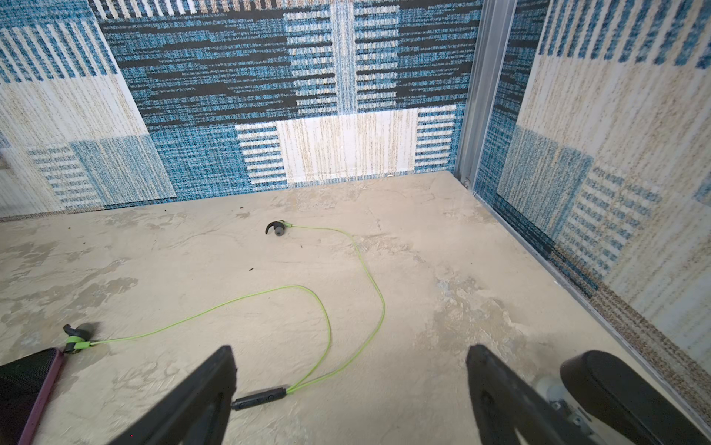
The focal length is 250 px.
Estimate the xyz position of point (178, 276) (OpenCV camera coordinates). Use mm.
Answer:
(-210, 64, 303)

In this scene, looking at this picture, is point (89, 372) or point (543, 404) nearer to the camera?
point (543, 404)

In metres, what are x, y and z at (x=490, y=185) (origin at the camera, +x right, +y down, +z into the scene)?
(0.244, -0.057, 0.437)

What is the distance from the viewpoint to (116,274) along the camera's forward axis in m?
0.311

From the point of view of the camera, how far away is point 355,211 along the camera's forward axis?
0.397m

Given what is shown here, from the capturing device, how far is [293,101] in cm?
42.0

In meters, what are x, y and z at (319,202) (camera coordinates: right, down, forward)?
(-0.054, -0.028, 0.425)

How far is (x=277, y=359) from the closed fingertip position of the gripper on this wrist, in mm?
154

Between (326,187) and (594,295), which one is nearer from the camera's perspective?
(594,295)

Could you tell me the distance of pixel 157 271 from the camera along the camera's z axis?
312mm

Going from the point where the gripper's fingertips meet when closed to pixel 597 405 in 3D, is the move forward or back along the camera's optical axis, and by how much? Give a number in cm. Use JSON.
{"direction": "forward", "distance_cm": 4.9}

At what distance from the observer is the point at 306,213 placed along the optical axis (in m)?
0.399

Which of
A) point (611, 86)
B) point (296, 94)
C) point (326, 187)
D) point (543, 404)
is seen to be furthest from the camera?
point (326, 187)

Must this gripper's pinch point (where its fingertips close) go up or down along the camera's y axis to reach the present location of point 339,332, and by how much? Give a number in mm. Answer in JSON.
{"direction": "down", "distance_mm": 48}

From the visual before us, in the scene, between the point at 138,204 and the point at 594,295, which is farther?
the point at 138,204

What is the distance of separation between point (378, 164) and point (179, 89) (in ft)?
1.146

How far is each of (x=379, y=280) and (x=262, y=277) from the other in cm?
13.7

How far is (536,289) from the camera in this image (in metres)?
0.261

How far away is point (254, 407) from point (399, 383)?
0.114 meters

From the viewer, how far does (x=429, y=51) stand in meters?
0.404

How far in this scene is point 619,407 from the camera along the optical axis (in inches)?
5.40

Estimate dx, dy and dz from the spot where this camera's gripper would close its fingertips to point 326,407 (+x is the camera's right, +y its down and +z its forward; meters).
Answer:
(-0.020, 0.082, 0.094)

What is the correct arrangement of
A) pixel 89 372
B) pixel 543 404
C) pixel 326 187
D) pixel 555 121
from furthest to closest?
pixel 326 187
pixel 555 121
pixel 89 372
pixel 543 404

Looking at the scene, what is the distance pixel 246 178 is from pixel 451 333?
419 mm

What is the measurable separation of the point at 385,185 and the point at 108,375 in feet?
1.360

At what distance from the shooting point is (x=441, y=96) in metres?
0.439

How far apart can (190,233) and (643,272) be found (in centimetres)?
53.0
